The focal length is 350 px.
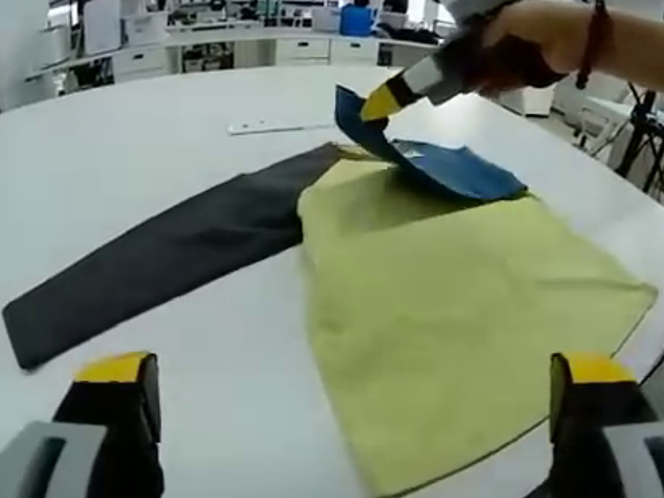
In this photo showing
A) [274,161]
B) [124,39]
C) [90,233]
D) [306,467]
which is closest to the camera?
[306,467]

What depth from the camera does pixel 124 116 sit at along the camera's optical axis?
598mm

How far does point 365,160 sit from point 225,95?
0.453m

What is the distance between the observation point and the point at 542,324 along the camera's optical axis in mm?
252

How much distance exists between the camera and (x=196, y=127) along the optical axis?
54.6 centimetres

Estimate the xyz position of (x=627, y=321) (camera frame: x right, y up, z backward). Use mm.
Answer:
(293, -83, -245)

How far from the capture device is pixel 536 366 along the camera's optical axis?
0.219 metres

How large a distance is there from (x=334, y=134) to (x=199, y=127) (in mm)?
240

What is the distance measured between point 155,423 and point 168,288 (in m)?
0.199

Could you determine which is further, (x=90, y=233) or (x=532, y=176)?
(x=532, y=176)

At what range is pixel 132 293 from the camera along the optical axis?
0.832 feet

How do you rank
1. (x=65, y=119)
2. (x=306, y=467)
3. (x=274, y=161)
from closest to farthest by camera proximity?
(x=306, y=467) < (x=274, y=161) < (x=65, y=119)

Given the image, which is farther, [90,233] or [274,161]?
[274,161]

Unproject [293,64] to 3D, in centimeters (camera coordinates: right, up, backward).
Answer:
(-28.9, 131.0, -219.9)

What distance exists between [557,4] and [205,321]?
0.362 meters

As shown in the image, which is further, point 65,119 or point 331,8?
point 331,8

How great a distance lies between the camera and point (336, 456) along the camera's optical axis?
0.570 ft

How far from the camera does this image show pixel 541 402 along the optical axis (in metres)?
0.195

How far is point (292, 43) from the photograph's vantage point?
82.75 inches

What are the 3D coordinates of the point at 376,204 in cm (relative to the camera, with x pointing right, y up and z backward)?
(4.9, 4.9, -37.2)

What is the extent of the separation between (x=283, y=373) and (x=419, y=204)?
24.7cm

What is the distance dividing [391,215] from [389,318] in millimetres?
136

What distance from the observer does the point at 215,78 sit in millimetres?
858
